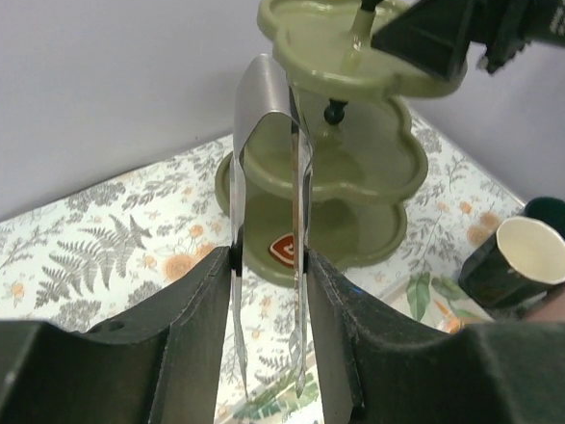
Q1. Of the spot at (337, 318) and the spot at (101, 238), which is a longer way from the camera?
A1. spot at (101, 238)

Q2. does the spot at (137, 159) sit further than 32 centimeters away from the lens
A2. Yep.

Q3. What's the 3D distance the spot at (475, 139) to the spot at (101, 238) (centimetres)? Number only.
A3. 63.2

Q4. Can you tell how far the spot at (295, 403) is from the camera (centimetres)? Number only.
A4. 39.9

